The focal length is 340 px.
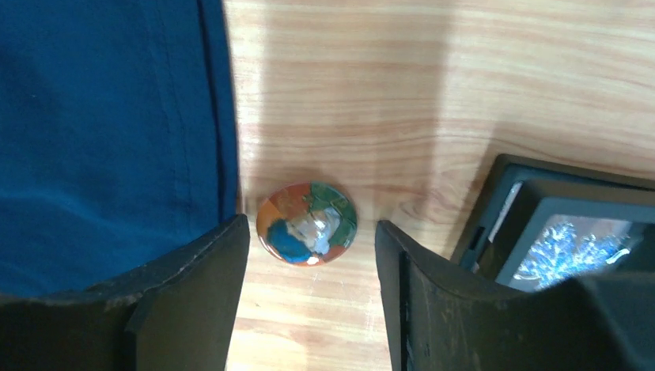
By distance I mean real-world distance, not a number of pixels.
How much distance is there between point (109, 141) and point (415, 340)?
0.136m

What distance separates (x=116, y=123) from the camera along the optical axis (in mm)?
134

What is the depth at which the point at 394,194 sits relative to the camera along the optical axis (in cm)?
14.3

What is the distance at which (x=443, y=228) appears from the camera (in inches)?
5.86

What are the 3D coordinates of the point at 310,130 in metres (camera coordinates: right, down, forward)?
(-0.007, -0.021, 0.132)

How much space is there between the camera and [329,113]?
127 millimetres

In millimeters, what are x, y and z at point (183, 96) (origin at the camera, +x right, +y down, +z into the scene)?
(-54, -34, 126)

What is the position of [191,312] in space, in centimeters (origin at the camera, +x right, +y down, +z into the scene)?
(-3.5, 3.2, 8.6)

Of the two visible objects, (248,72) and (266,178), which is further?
(266,178)

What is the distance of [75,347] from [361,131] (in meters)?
0.104

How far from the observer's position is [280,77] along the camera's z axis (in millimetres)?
122

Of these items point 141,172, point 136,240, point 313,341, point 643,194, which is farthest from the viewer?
point 313,341

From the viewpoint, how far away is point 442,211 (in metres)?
0.145

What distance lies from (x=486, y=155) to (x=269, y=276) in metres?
0.115

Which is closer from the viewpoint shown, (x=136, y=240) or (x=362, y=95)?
(x=362, y=95)

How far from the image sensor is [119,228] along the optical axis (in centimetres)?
15.5

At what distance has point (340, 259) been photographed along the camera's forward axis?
163 millimetres

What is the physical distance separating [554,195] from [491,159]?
0.103 feet

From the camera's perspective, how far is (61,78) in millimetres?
127

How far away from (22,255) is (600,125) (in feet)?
0.893

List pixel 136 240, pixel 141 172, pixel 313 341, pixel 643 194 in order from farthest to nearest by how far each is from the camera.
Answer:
pixel 313 341, pixel 136 240, pixel 141 172, pixel 643 194

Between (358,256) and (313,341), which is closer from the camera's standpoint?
(358,256)

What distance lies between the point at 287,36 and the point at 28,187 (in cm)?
12.6
